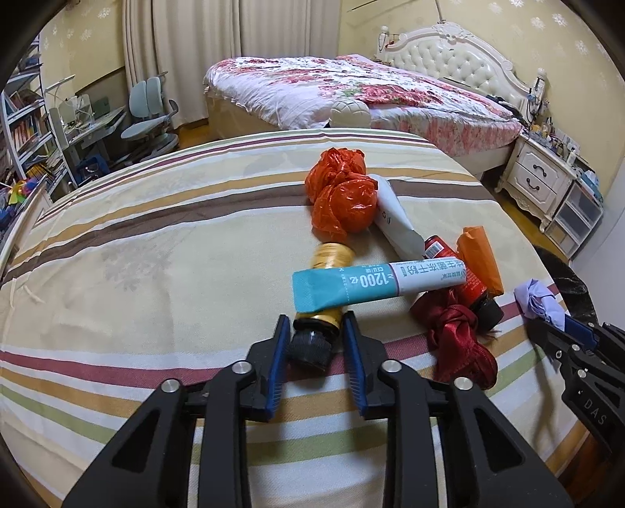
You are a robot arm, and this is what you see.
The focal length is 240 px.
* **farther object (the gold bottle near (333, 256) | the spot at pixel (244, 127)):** spot at pixel (244, 127)
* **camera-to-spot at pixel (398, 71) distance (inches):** 54.7
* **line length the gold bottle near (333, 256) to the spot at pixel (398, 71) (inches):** 82.3
